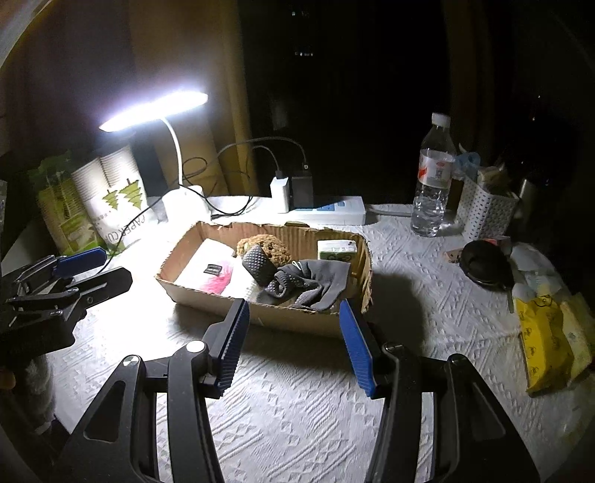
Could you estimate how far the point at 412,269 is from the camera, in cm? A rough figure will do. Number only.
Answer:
33
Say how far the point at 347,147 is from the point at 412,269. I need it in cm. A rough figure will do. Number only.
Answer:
42
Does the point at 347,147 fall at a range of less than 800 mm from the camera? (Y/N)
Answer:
Y.
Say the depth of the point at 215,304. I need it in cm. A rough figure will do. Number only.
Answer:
25
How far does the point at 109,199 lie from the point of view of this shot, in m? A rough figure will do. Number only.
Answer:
0.34
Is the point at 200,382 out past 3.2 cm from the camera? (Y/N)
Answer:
Y.
